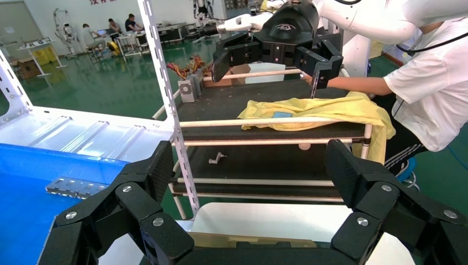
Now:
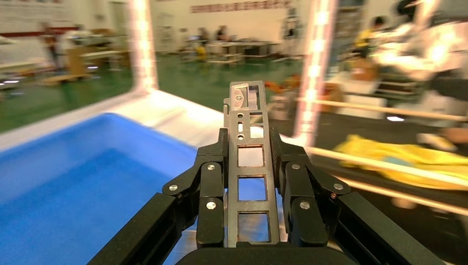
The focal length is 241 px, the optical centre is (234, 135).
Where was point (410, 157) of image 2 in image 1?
[289, 108]
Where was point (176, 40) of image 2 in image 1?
[81, 38]
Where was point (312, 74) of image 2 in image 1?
[153, 67]
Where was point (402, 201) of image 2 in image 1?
[302, 144]
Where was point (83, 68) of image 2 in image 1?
out of view
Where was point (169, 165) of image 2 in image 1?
[45, 171]
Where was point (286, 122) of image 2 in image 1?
[196, 103]
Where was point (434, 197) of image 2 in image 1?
[309, 136]
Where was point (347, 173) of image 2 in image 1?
[246, 134]
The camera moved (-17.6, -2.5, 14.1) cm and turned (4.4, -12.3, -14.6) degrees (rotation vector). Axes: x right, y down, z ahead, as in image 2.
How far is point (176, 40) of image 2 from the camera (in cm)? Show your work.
In image 1: (81, 38)
Lens distortion: small
Corrected for the turn = (81, 38) rotated by (-4.4, 12.3, 14.6) degrees = (171, 42)
Shift in x = 171 - 176 = -5 px, too small to triangulate
Depth ≈ 633.8 cm
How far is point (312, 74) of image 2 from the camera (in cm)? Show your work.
In image 1: (153, 67)
Lens distortion: small
Corrected for the turn = (153, 67) rotated by (-4.4, 12.3, 14.6) degrees = (224, 78)
Shift in x = 224 - 312 = -88 px
Pixels from centre = 224 - 234 = -10 px
Depth = (focal length · move right - pixels from centre · move ahead) / shift = (241 · (-17.6) - (-10) · 14.1) / (-88) = (-4241.6 - (-141)) / (-88) = -4100.6 / (-88) = 46.6 cm
